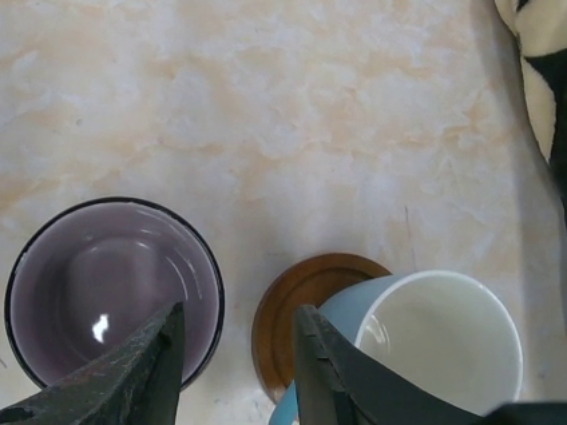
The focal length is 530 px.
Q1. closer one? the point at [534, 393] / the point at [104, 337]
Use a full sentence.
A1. In this photo, of the point at [534, 393] and the point at [104, 337], the one closer to the camera is the point at [104, 337].

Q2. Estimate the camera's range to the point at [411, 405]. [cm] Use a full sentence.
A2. In this image, the depth of the point at [411, 405] is roughly 7.8 cm.

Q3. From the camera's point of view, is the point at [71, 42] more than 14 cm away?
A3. Yes

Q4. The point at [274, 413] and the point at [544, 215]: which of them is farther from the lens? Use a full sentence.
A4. When the point at [274, 413] and the point at [544, 215] are compared by camera distance, the farther is the point at [544, 215].

